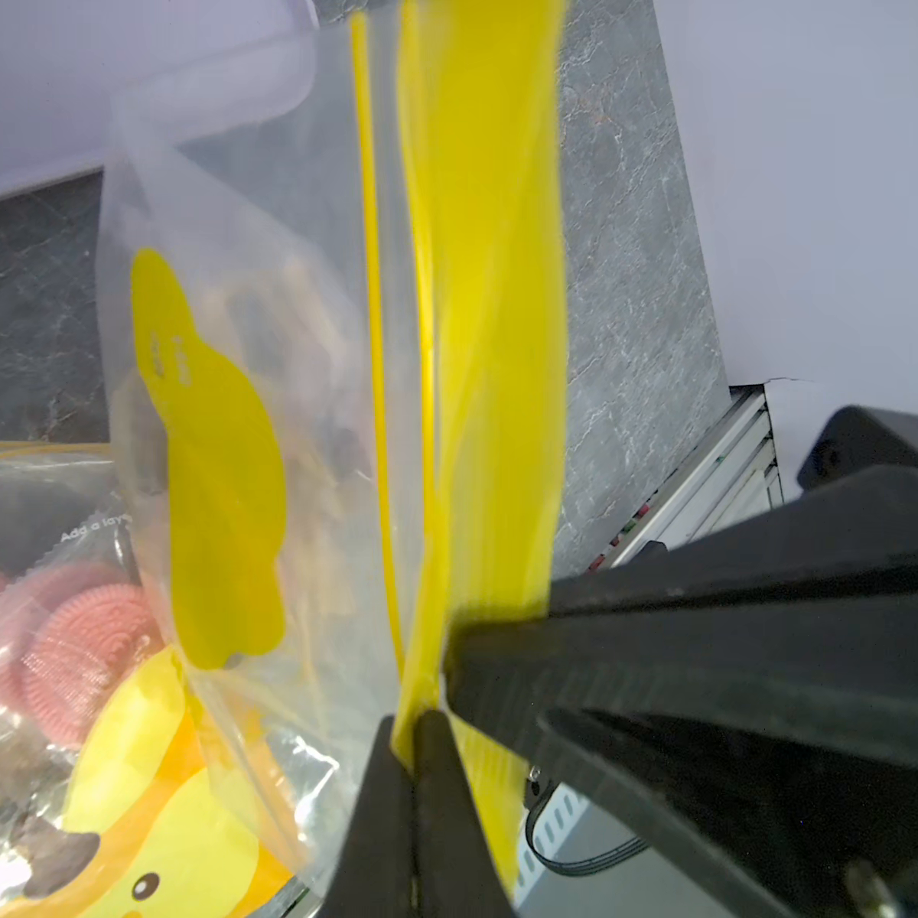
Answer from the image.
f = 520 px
> Is moving up or moving down in the wrist cam view what aims the gripper at the yellow zip strip at (4,444)?
up
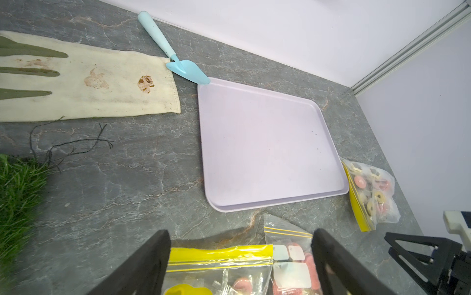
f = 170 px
> Is moving up or moving down in the wrist cam view what aims the gripper at the blue spatula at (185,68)?
up
